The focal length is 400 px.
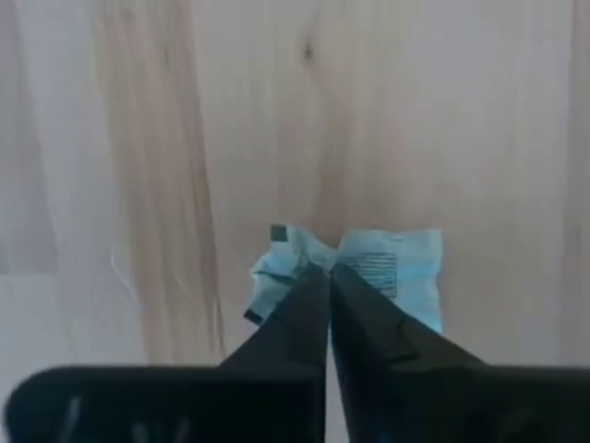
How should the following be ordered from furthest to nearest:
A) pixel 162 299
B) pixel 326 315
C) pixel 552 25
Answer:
1. pixel 162 299
2. pixel 552 25
3. pixel 326 315

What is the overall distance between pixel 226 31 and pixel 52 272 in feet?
0.290

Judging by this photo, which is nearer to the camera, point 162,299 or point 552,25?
point 552,25

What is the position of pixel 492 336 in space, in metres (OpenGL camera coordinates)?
(0.056, -0.033, -0.115)

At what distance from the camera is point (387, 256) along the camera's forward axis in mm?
108

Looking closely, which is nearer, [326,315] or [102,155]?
[326,315]

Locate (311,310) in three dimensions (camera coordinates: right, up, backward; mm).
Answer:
(3, -17, -75)

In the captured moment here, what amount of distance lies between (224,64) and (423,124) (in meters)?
0.056

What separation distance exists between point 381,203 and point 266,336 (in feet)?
0.190

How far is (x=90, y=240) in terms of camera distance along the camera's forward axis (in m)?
0.118

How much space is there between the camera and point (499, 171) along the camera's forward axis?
0.340 feet

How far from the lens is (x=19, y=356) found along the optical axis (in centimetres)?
12.5

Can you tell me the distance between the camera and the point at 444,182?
4.22 inches

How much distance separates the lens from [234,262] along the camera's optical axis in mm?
116

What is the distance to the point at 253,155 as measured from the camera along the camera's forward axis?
0.111 m

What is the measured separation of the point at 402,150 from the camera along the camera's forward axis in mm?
107

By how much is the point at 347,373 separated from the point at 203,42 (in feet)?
0.296
